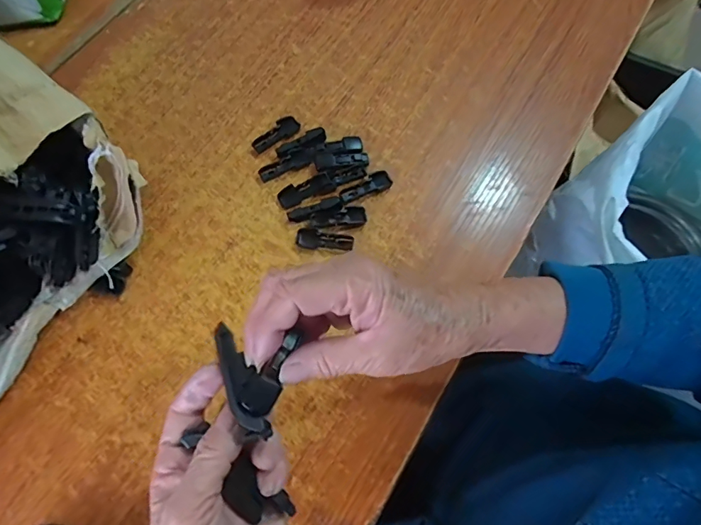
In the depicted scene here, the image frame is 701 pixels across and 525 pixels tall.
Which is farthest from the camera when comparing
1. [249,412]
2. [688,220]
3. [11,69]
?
[688,220]

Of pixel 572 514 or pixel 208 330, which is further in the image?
pixel 208 330

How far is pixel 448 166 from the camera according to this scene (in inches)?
17.68

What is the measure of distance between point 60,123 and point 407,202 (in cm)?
29.8

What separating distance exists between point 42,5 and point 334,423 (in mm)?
521

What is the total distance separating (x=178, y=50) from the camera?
1.622ft

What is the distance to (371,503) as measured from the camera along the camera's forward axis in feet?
1.123

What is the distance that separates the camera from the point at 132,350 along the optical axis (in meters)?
0.381

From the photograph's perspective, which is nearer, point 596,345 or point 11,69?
point 596,345

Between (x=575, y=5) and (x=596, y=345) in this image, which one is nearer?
(x=596, y=345)

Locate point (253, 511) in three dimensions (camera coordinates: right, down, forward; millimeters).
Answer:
(-56, 143, 262)

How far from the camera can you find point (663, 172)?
60.9 centimetres

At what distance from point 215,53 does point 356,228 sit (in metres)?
0.257

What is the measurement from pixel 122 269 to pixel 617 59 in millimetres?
544

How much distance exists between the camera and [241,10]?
0.513m

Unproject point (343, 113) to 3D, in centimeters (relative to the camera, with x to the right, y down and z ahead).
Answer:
(-0.8, -15.2, 46.9)

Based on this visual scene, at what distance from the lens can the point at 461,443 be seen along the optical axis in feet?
1.325

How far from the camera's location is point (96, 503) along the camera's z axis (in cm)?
33.9

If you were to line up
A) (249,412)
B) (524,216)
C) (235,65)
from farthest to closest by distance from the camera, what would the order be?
(235,65) → (524,216) → (249,412)

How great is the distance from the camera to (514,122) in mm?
468

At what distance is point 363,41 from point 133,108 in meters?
0.254

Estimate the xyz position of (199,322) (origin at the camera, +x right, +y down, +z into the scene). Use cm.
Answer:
(-12.9, 5.1, 39.1)

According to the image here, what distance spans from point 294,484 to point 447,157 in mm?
323
